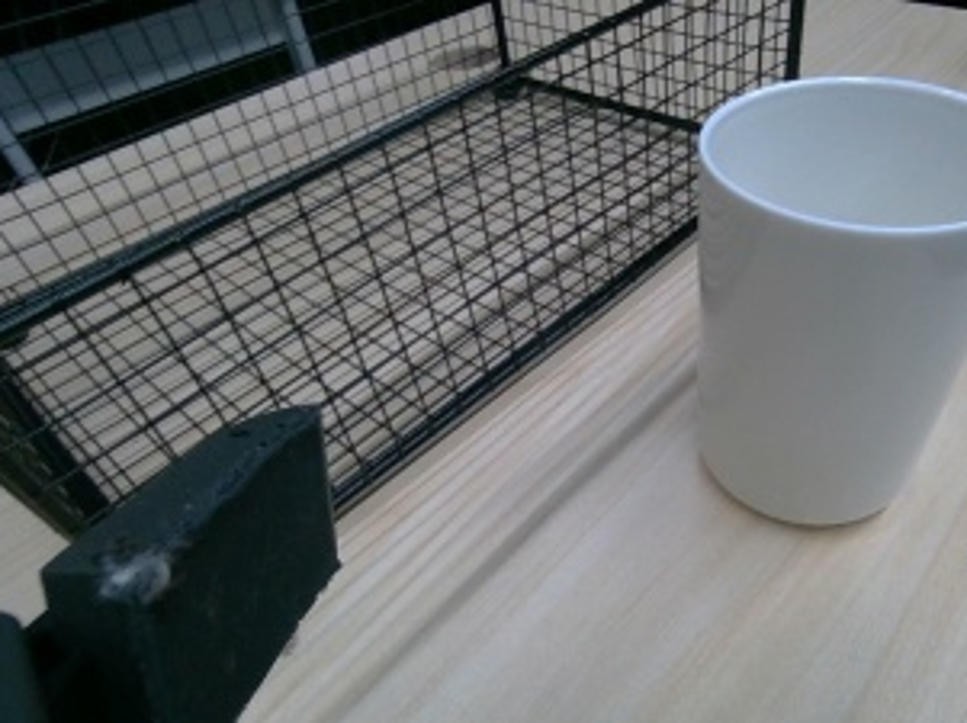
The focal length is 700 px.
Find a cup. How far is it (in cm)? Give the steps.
Location: (872, 175)
Endpoints: (865, 514), (877, 77)
Span in pixels = sqrt((877 - 865)^2 + (514 - 77)^2) = 437 px
True span: about 11.4 cm
Distance = focal length * true span / span in pixels = 700 * 11.4 / 437 = 18.3 cm
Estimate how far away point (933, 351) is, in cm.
14.8
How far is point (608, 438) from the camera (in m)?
0.228
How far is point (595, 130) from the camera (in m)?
0.397
